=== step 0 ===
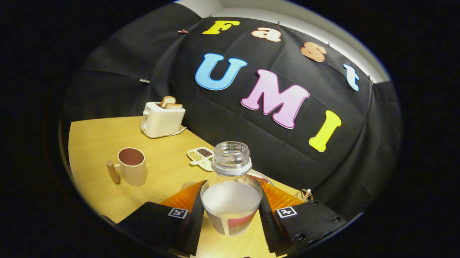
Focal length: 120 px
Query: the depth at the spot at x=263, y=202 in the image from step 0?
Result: approx. 0.088 meters
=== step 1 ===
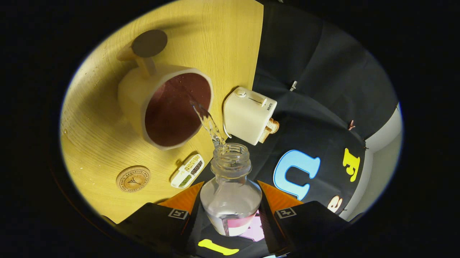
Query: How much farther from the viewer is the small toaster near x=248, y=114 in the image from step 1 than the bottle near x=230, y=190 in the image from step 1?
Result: approx. 0.263 meters
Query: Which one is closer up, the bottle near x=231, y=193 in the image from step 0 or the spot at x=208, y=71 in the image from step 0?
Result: the bottle near x=231, y=193 in the image from step 0
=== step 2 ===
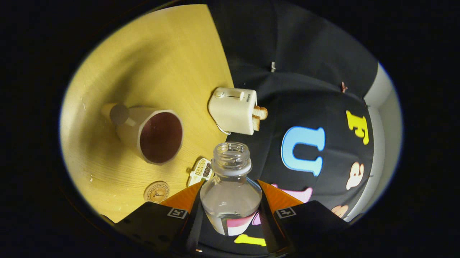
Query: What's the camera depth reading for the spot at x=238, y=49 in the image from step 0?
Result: approx. 0.609 meters
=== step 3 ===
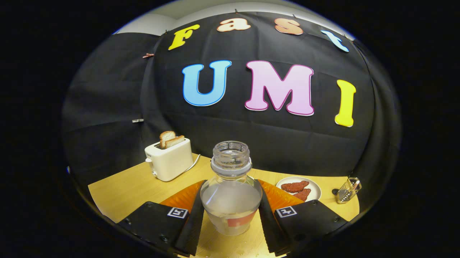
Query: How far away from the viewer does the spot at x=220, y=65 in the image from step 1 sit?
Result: approx. 0.257 meters
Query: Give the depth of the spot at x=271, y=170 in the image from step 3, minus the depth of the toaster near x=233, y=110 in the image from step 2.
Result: 0.216 meters
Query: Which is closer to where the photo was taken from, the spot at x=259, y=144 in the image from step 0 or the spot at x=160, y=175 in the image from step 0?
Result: the spot at x=160, y=175 in the image from step 0
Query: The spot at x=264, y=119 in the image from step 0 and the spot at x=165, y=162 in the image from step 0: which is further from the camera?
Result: the spot at x=264, y=119 in the image from step 0
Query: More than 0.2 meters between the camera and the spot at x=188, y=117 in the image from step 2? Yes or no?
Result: yes
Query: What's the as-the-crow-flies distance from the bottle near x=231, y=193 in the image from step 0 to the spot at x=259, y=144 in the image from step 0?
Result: approx. 0.606 meters
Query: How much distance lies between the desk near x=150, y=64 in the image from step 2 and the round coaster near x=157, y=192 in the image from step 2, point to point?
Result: approx. 0.356 meters
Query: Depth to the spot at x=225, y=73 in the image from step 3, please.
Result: approx. 0.549 meters
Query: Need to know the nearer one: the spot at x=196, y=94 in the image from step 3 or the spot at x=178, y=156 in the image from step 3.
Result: the spot at x=178, y=156 in the image from step 3
